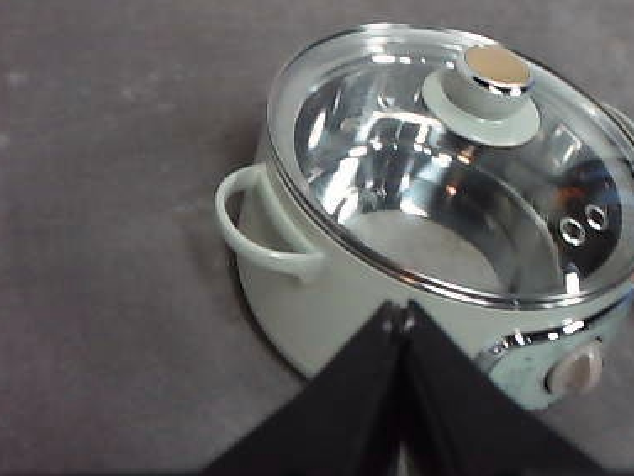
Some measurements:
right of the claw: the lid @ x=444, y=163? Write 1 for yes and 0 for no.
1
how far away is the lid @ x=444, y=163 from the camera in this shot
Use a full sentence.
As far as I can tell, the lid @ x=444, y=163 is 55.0 cm from the camera.
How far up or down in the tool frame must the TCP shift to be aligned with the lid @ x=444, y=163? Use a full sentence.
The TCP, moving up or down in the end effector's frame to center on the lid @ x=444, y=163, needs to go 11.5 cm down.
